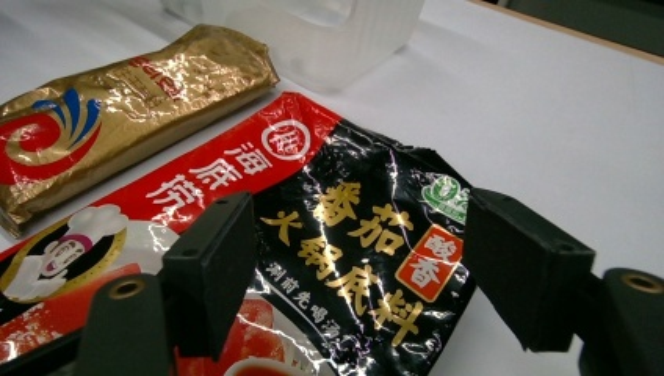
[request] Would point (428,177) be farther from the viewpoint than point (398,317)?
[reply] Yes
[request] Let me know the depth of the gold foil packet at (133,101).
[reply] ~0.193 m
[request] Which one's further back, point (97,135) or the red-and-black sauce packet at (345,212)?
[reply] Point (97,135)
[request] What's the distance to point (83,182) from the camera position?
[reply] ~0.175 m
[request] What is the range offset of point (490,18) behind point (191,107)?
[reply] ~0.167 m
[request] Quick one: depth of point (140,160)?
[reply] ~0.200 m
